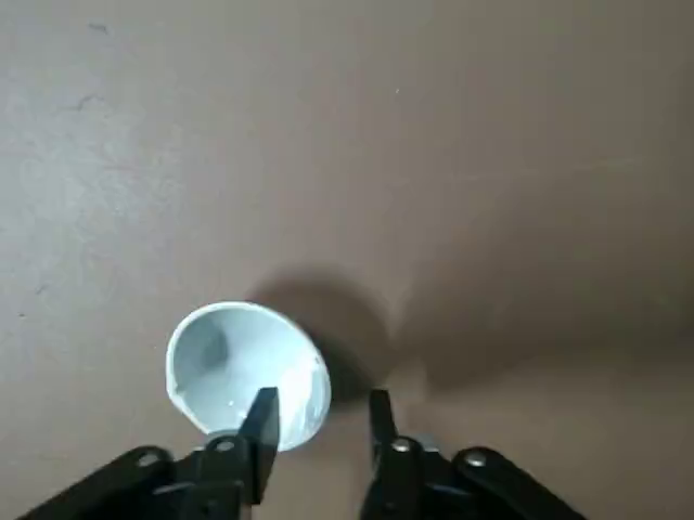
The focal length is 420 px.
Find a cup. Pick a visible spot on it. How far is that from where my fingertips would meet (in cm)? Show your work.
Where the fingertips would meet: pixel (325, 408), depth: about 15.6 cm
Cup: pixel (232, 349), depth: about 17.6 cm
Ahead = object depth - fingertip depth = 17.6 - 15.6 = 2.0 cm
Right of the fingertips: about -4.0 cm
Down from the fingertips: about -1.8 cm
Straight-line distance = sqrt(ahead^2 + right^2 + down^2) = sqrt(2.0^2 + (-4.0)^2 + (-1.8)^2) = 4.8 cm
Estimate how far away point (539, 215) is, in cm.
14.3
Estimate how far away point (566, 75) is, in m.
0.129
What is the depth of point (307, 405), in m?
0.162
